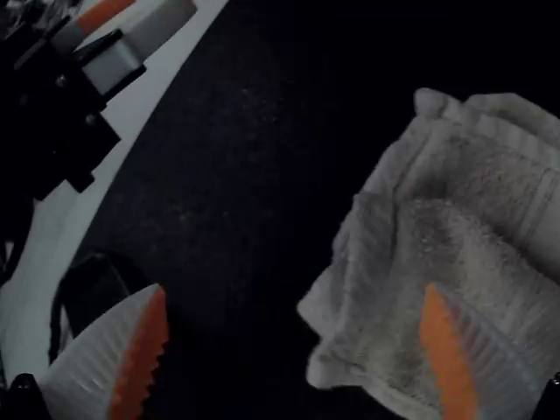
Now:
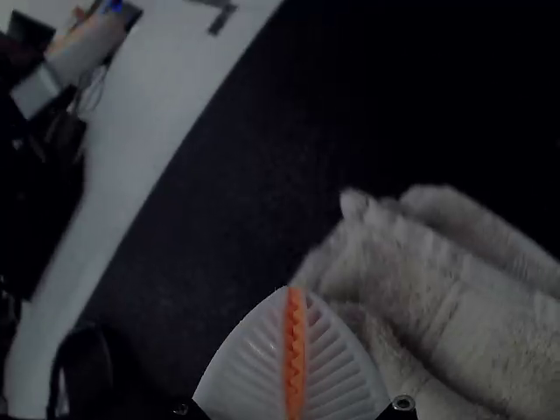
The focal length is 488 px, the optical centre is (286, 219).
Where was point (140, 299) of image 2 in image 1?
[153, 219]
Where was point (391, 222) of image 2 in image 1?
[475, 118]
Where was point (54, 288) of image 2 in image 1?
[43, 222]
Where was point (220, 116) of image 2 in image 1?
[228, 23]
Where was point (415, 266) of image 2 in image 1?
[503, 159]
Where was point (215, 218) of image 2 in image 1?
[238, 124]
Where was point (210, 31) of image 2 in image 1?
out of view
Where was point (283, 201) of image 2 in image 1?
[320, 101]
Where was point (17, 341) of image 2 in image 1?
[5, 287]
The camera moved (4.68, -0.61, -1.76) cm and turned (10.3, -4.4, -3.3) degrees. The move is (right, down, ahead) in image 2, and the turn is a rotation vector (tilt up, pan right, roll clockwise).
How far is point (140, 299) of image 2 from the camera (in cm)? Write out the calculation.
Same point in image 1: (153, 219)
Lens distortion: too large to triangulate
Depth by eye ≈ 39.8 cm
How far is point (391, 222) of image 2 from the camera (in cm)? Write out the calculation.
Same point in image 1: (475, 118)
Lens distortion: too large to triangulate
Depth by eye ≈ 18.6 cm
